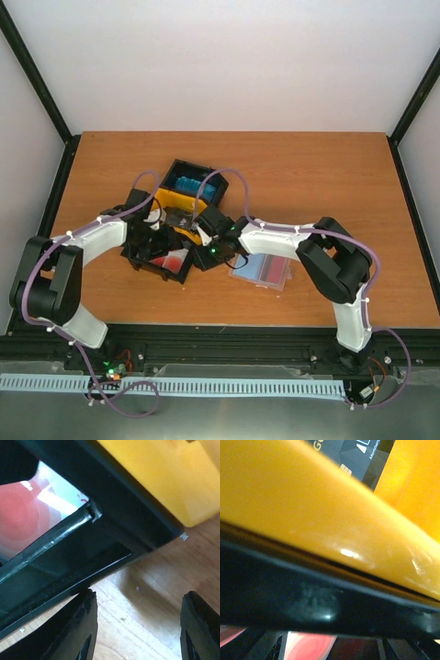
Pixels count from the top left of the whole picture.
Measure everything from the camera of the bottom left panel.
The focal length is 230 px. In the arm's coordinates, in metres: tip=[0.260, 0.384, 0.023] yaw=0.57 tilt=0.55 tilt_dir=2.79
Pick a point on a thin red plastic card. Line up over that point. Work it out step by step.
Thin red plastic card: pixel (8, 514)
Spot straight below the gripper: (148, 591)
Gap right in the image: about -0.072 m
Gap up in the image: about 0.036 m
Image right, in the arm's axes = (cos(yaw), sin(yaw)) = (cos(0.57), sin(0.57)) = (0.842, 0.540)
Image up, in the arm's axes = (-sin(yaw), cos(yaw)) = (-0.540, 0.842)
Move = gap right * image right + gap up * image up = -0.072 * (0.842, 0.540) + 0.036 * (-0.540, 0.842) = (-0.080, -0.009) m
New position = tip + move = (0.260, 0.384) + (-0.080, -0.009) = (0.180, 0.375) m
Length of the move = sqrt((-0.080)^2 + (-0.009)^2) = 0.081 m
Lined up before moving (within 0.02 m)? 0.081 >= 0.02, so no
